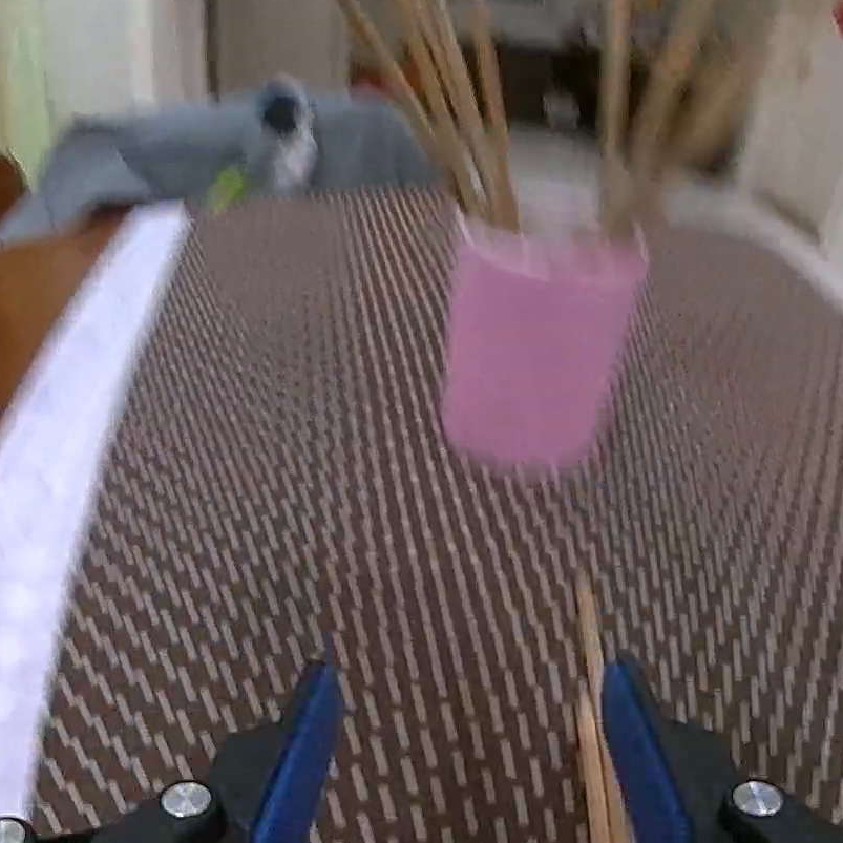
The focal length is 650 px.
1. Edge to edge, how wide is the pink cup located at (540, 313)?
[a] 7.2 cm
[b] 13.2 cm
a
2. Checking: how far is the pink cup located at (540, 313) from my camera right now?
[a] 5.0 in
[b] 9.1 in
b
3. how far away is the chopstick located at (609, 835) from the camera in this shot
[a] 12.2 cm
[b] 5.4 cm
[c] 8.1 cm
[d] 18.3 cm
d
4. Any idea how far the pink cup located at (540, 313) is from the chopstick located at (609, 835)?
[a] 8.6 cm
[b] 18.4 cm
b
